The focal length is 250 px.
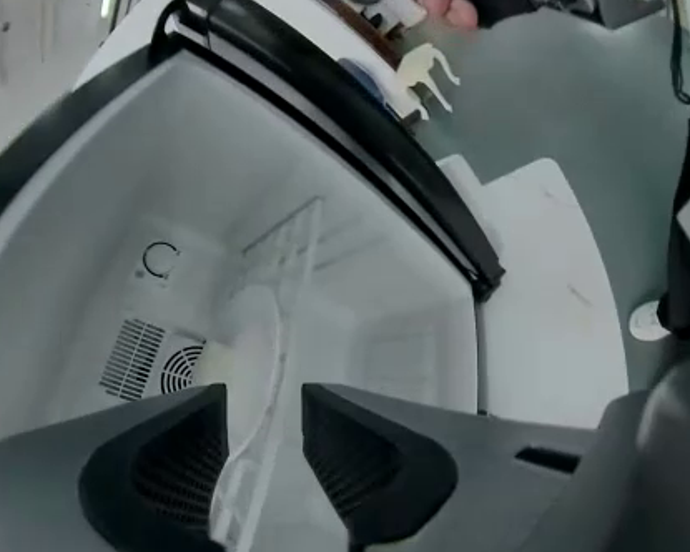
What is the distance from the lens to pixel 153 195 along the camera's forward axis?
19.8 centimetres

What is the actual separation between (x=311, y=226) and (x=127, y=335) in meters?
0.214

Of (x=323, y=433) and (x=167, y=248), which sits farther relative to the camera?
(x=167, y=248)

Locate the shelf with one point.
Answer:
(281, 258)

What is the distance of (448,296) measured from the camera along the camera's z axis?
36.1 cm

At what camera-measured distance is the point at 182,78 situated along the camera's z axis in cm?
10.8

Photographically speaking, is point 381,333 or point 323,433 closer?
point 323,433

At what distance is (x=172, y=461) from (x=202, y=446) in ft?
0.059

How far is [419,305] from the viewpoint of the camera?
15.04 inches

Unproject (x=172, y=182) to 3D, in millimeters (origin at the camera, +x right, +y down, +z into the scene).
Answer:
(-160, -91, 191)

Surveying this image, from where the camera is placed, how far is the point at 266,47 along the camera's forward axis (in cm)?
11.6

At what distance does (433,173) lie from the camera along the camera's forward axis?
23.3cm

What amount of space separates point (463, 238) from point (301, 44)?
26.1 cm

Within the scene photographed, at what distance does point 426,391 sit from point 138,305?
370mm

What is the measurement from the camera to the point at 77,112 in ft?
0.176

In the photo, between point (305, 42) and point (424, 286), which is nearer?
point (305, 42)

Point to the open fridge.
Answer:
(42, 345)

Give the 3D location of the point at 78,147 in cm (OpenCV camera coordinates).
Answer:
(-10.3, -5.4, 5.7)

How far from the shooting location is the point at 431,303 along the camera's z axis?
0.374 meters
